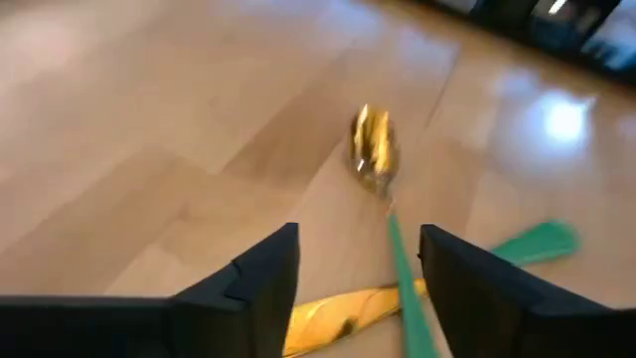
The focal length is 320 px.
The spoon at (377, 160): less than 270 millimetres from camera?
Yep
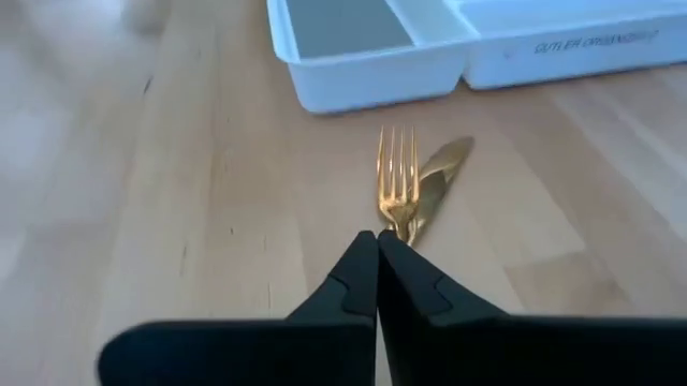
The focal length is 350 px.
The fork at (396, 177): less than 120 millimetres from camera?
Nope
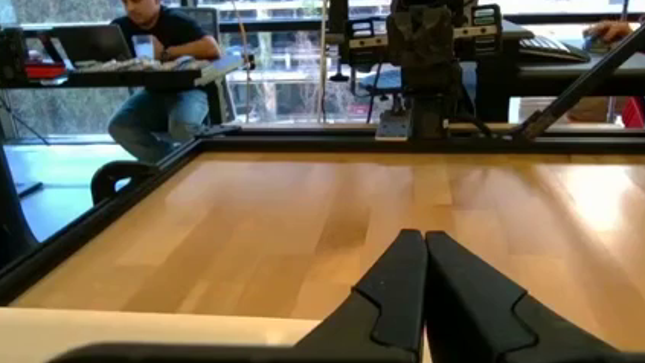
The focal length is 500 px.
The point at (511, 298): less than 100 millimetres from camera?
Yep
